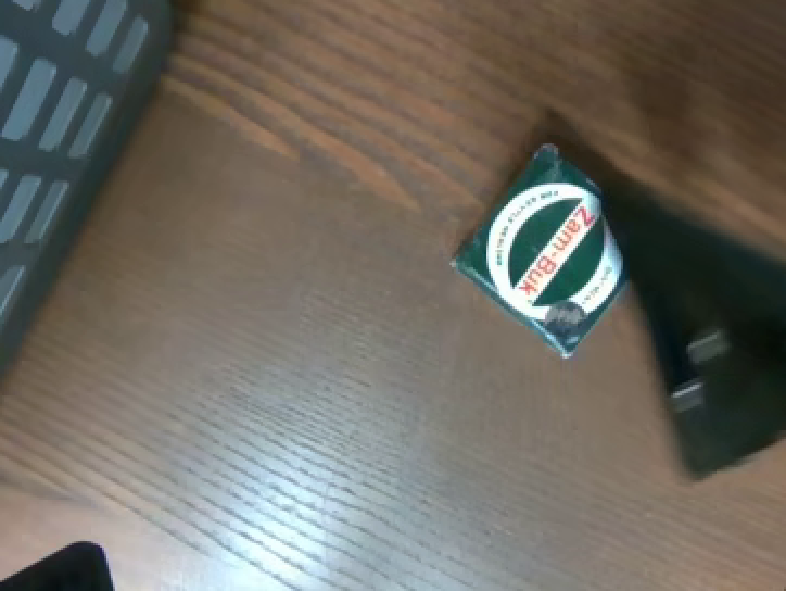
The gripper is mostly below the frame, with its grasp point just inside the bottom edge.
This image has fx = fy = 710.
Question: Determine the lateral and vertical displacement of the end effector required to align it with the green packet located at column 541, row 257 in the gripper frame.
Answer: Right: 0.041 meters, then down: 0.026 meters

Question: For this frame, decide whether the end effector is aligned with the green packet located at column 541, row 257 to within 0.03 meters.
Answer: Nope

